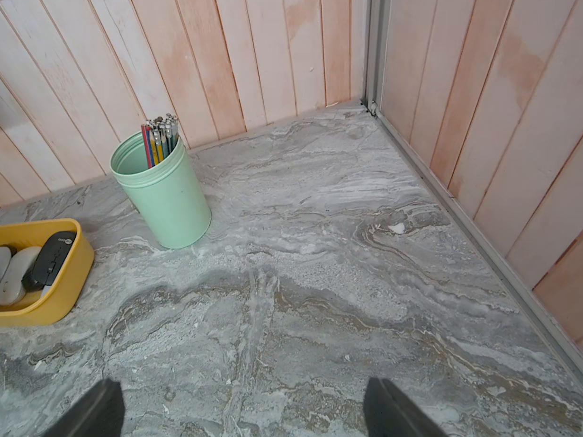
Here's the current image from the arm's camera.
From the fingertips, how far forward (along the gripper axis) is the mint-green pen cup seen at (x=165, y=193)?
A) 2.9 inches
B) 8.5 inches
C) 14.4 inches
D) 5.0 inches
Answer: C)
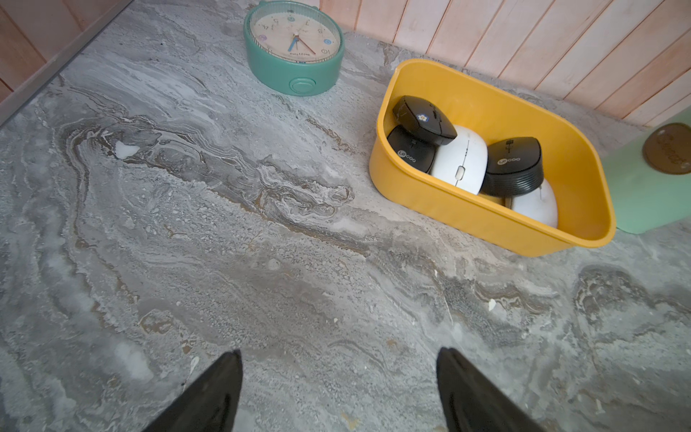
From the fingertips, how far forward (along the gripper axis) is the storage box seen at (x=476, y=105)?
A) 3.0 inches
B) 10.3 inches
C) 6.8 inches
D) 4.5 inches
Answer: B)
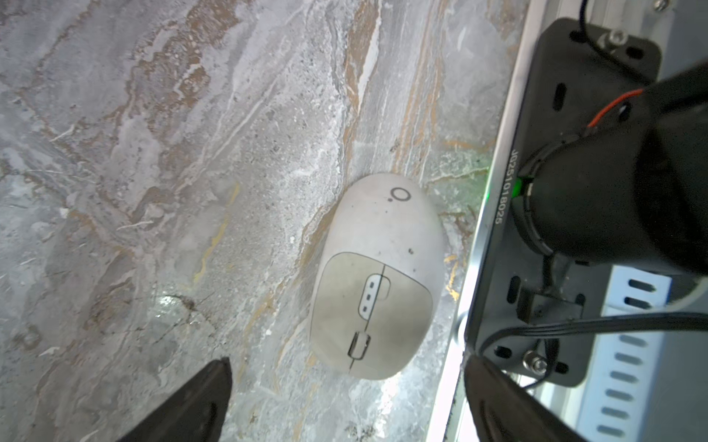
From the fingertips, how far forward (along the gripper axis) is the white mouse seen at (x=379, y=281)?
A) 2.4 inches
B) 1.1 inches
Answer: B)
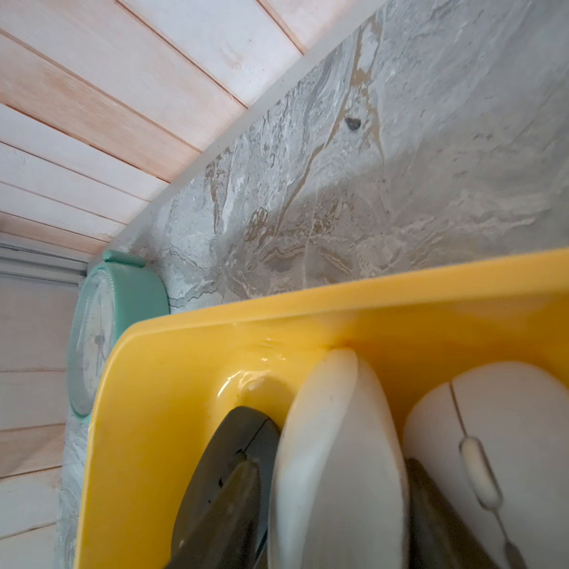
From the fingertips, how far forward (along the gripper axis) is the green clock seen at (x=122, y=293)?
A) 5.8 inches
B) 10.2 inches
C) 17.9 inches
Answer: A)
